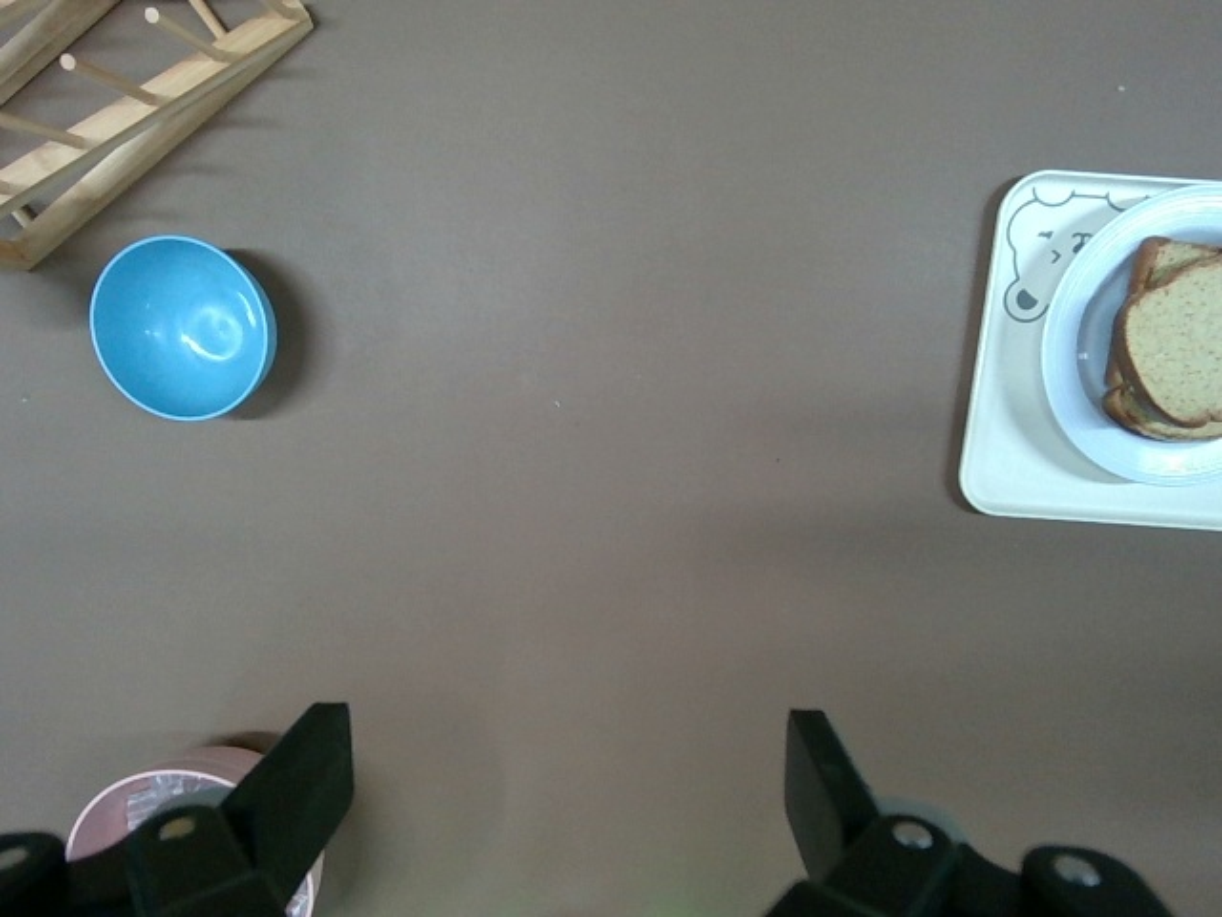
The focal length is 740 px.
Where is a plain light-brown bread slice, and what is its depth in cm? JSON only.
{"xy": [1169, 329], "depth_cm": 51.5}
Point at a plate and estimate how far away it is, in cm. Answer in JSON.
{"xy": [1089, 297], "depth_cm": 55.3}
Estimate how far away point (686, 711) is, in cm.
64.5
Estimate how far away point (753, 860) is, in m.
0.67
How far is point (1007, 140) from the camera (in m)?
0.56
